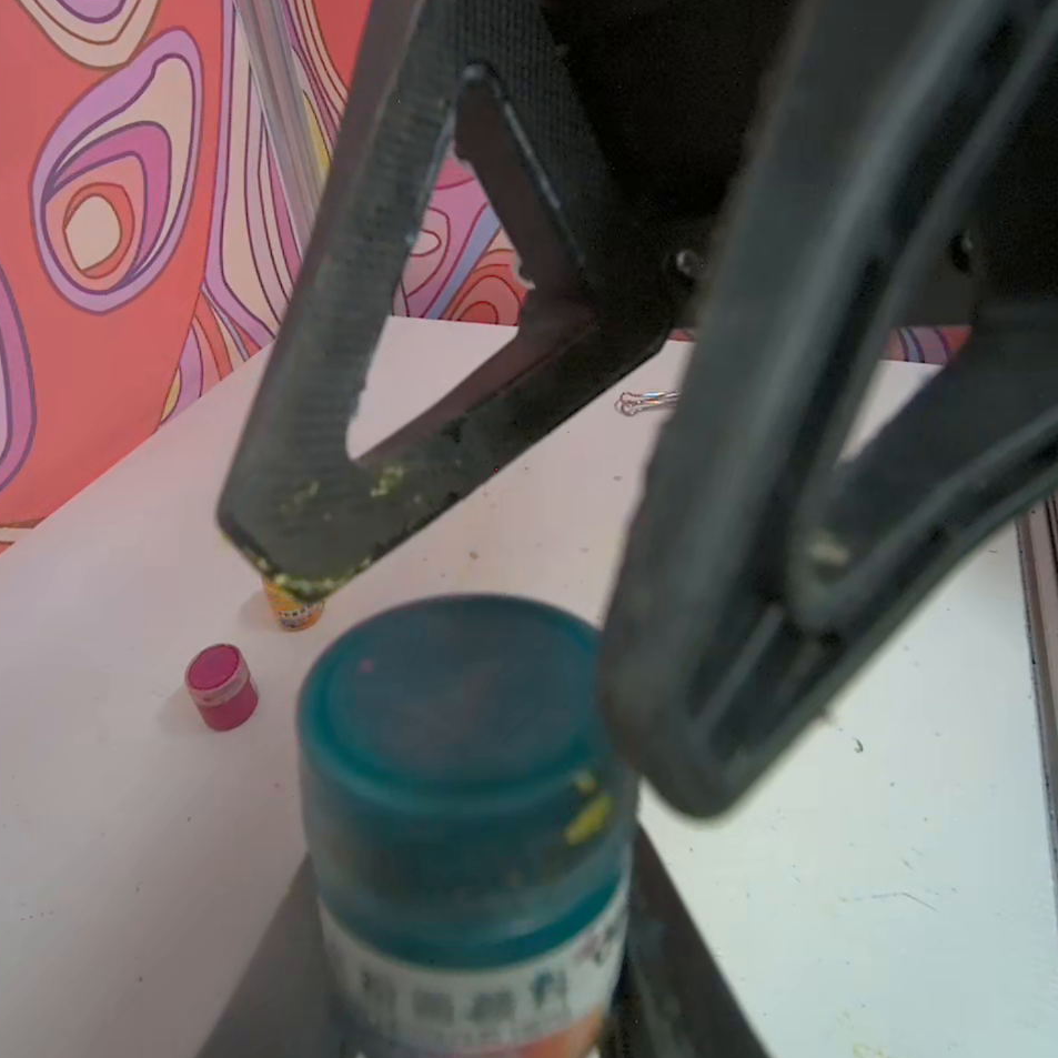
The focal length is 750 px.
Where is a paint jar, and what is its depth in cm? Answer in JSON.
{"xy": [463, 859], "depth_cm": 6.0}
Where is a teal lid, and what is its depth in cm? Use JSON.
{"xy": [453, 696], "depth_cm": 7.2}
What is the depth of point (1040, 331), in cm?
7.5
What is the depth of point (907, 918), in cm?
30.7
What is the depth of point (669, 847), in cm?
34.4
